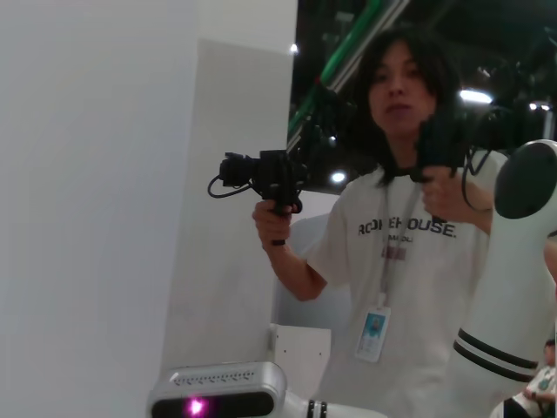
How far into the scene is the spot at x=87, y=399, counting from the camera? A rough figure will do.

72 centimeters

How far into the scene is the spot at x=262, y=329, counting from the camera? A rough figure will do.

166 centimeters

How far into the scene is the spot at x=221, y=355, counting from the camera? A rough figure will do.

160 centimeters

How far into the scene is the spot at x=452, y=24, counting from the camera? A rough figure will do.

417 centimeters

